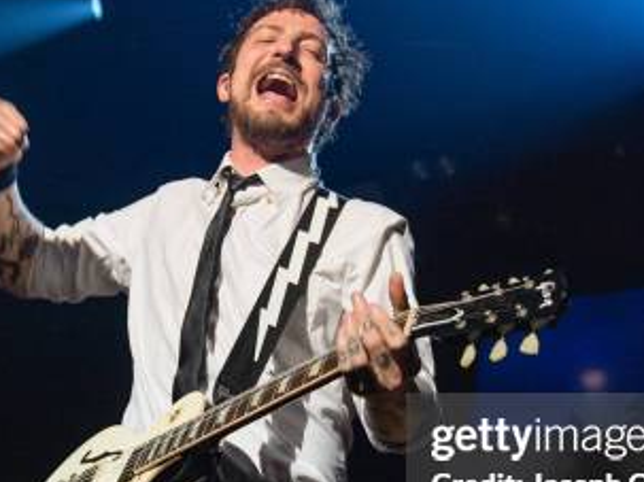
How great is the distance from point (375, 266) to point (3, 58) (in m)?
3.61

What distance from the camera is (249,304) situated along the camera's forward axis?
262 cm

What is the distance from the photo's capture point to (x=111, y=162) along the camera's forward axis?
20.4 ft

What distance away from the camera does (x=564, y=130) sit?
6151 mm

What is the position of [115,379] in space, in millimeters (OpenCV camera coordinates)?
(-964, 645, 6013)

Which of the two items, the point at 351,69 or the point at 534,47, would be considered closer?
the point at 351,69

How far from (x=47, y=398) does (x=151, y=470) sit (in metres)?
3.92

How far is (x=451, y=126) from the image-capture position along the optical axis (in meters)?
6.20

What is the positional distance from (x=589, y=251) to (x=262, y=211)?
3.74 m

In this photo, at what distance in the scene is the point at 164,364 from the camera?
261 centimetres

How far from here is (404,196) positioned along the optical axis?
6359mm

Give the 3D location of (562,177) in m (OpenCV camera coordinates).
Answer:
(1.16, -0.30, 6.30)

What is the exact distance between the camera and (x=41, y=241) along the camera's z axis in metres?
2.85

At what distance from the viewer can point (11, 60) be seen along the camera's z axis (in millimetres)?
5841

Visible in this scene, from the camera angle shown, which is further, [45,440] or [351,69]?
[45,440]

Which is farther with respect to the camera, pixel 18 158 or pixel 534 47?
pixel 534 47

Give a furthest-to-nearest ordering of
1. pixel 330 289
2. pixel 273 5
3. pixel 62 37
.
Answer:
pixel 62 37 > pixel 273 5 > pixel 330 289

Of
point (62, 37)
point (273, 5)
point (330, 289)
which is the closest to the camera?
point (330, 289)

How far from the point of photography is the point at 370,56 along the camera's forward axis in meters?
5.92

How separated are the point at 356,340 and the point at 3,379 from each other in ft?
13.7

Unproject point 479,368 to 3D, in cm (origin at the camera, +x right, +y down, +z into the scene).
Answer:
(73, 59, 603)

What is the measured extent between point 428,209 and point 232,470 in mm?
4039

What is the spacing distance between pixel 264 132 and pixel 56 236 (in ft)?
1.73
